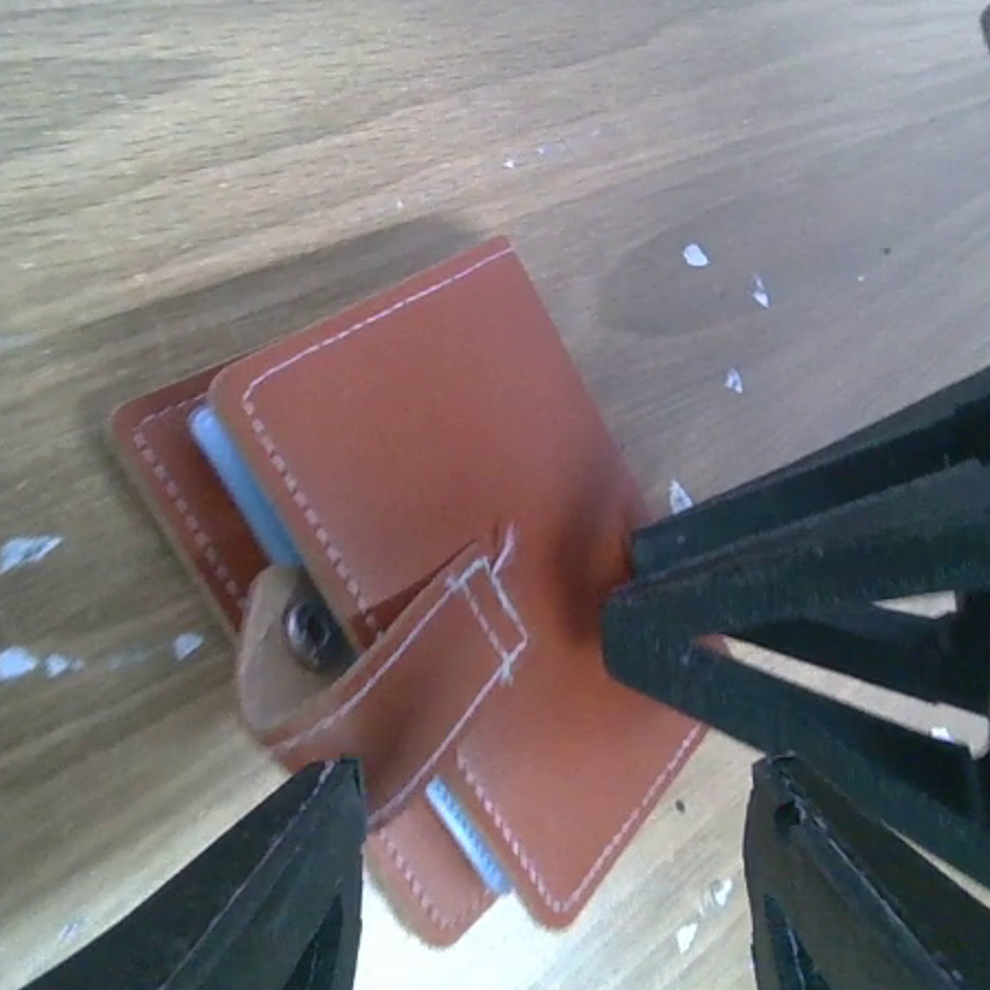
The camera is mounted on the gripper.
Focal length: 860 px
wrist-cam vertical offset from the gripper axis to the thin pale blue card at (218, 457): up by 24 millimetres
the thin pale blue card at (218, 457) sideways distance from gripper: left by 49 millimetres
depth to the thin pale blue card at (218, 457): 126 millimetres
